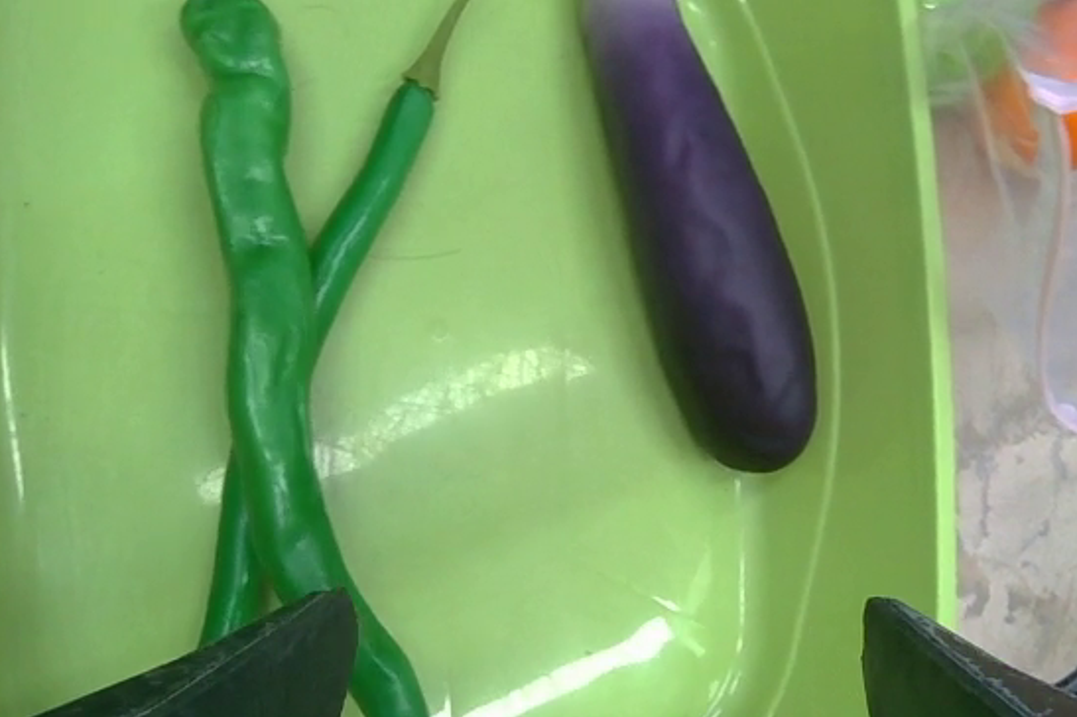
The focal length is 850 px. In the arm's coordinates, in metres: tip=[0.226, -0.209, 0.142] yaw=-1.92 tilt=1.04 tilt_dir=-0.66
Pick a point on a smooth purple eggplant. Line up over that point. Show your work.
Smooth purple eggplant: pixel (707, 253)
Going straight down, the gripper lands at: (424, 599)
Gap right in the picture ≈ 0.076 m
Gap up in the picture ≈ 0.112 m
Picture right, in the arm's axes = (cos(yaw), sin(yaw)) = (cos(-1.92), sin(-1.92)) = (-0.342, -0.940)
Picture up, in the arm's axes = (-sin(yaw), cos(yaw)) = (0.940, -0.342)
Move = gap right · picture right + gap up · picture up = 0.076 · (-0.342, -0.940) + 0.112 · (0.940, -0.342) = (0.079, -0.110) m
Target = tip + move = (0.226, -0.209) + (0.079, -0.110) = (0.305, -0.319) m
Length of the move = √(0.079² + (-0.110)²) = 0.135 m
Lined up to begin with (within 0.02 m)? 0.135 ≥ 0.02, so no
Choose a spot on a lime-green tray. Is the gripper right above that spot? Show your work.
Lime-green tray: pixel (589, 647)
Going straight down, the gripper lands at: (424, 599)
Gap right in the picture ≈ 0.057 m
Gap up in the picture ≈ -0.016 m
Picture right, in the arm's axes = (cos(yaw), sin(yaw)) = (cos(-1.92), sin(-1.92)) = (-0.342, -0.940)
Picture up, in the arm's axes = (-sin(yaw), cos(yaw)) = (0.940, -0.342)
Move = gap right · picture right + gap up · picture up = 0.057 · (-0.342, -0.940) + (-0.016) · (0.940, -0.342) = (-0.035, -0.048) m
Target = tip + move = (0.226, -0.209) + (-0.035, -0.048) = (0.191, -0.257) m
Length of the move = √((-0.035)² + (-0.048)²) = 0.059 m
Lined up (within 0.02 m)? 0.059 ≥ 0.02, so no
